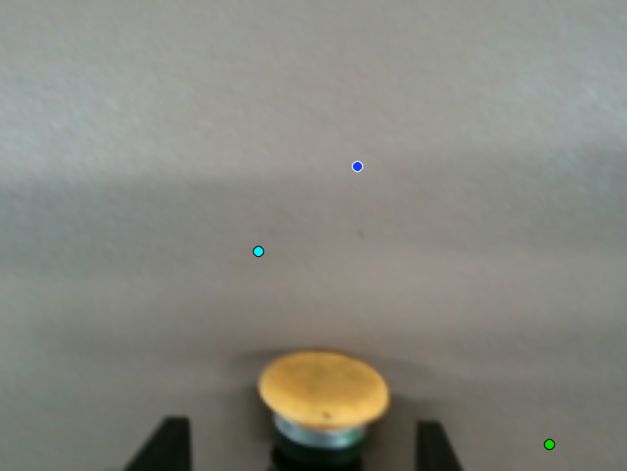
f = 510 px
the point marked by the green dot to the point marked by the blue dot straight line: 11.3 centimetres.
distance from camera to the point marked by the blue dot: 15.8 centimetres.
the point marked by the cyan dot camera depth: 16.6 centimetres.
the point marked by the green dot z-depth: 16.3 centimetres.
